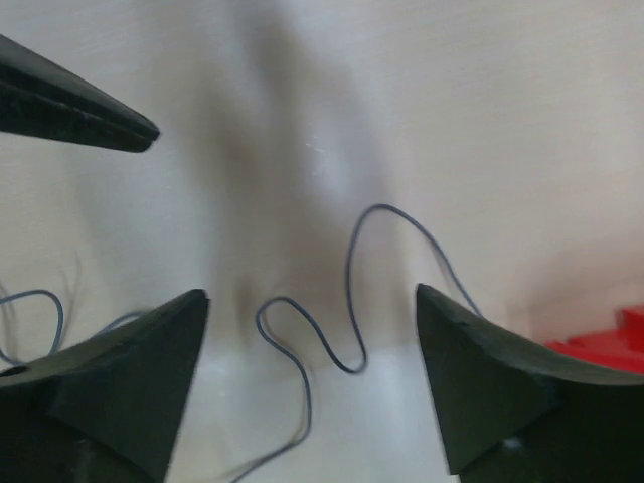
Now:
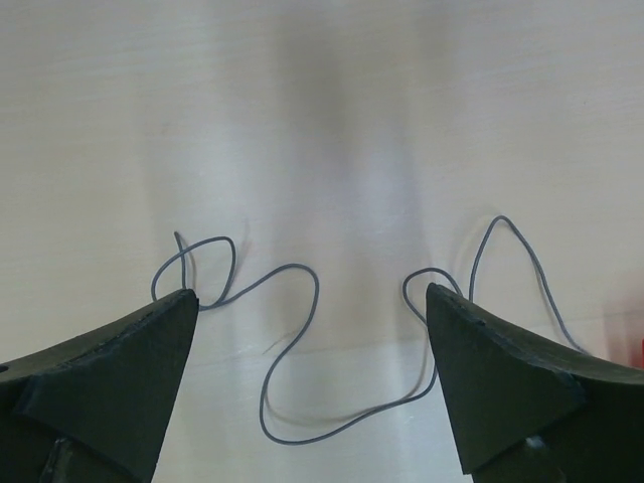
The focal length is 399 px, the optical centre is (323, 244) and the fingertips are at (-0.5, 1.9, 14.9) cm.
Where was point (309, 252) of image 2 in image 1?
[162, 288]
